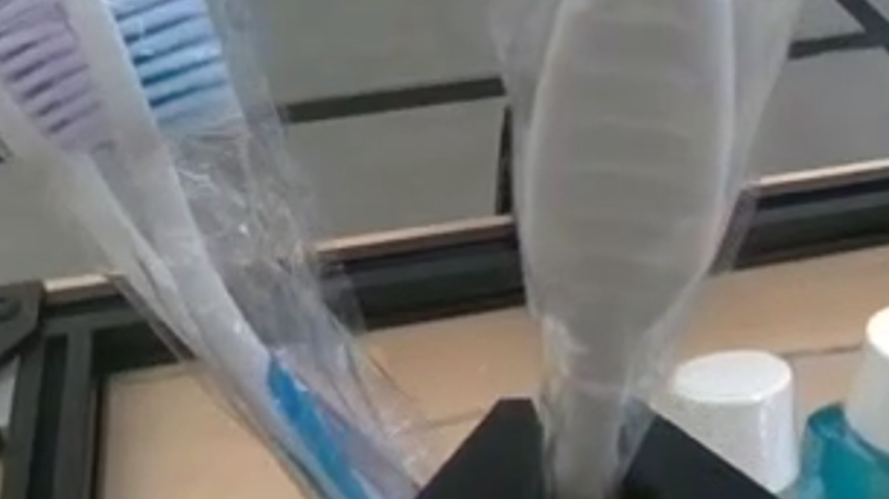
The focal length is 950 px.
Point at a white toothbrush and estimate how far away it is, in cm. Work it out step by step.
Position in the image: (633, 103)
Endpoints: (526, 178), (727, 194)
Apparent span = sqrt((727 - 526)^2 + (194 - 178)^2) = 202 px
Actual span: about 1.7 cm
Distance from the camera = focal length * actual span / apparent span = 950 * 1.7 / 202 = 8.0 cm
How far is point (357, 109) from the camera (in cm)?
200.9
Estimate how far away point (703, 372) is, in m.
0.175
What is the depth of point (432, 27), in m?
2.258
